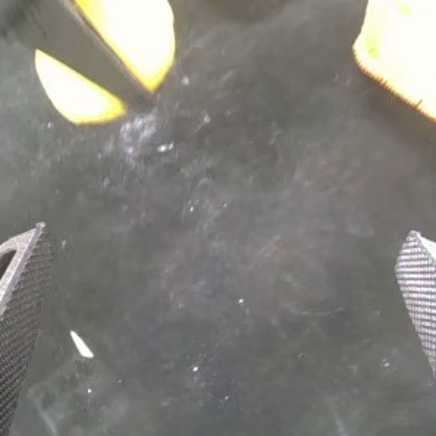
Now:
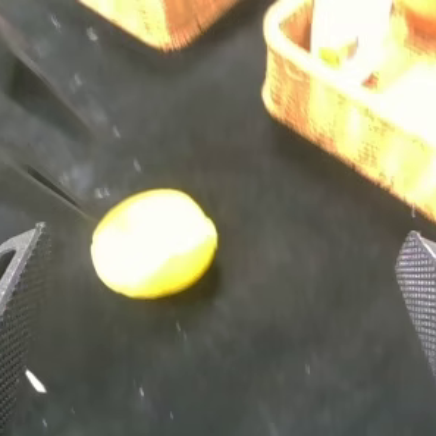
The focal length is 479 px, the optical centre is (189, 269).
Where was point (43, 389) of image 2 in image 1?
[90, 354]
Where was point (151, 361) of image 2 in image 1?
[208, 334]
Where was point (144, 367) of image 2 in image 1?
[199, 340]
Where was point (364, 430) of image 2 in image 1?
out of view
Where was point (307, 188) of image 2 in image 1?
[399, 154]
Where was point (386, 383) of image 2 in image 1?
out of view
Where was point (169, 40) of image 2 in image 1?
out of view
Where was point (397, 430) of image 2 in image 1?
out of view
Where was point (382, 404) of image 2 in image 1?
out of view
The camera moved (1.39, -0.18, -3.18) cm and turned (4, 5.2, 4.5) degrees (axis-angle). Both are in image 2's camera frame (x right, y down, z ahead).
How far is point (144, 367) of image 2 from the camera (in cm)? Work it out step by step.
In image 1: (199, 340)
Lens distortion: small
With the camera's turn undone = (199, 340) rotated by (-4, -5.2, -4.5) degrees = (162, 375)
Parallax in x = 162 − 144 = 18 px
Pixels from centre = 162 − 189 = -27 px
Depth = (focal length × move right − pixels from centre × move ahead) / parallax = (479 × 1.39 − (-27) × (-3.18)) / 18 = (665.81 − 85.86) / 18 = 579.95 / 18 = 32.2 cm
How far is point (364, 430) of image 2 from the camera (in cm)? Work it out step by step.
In image 1: out of view, so can't triangulate
Estimated depth ≈ 28.2 cm
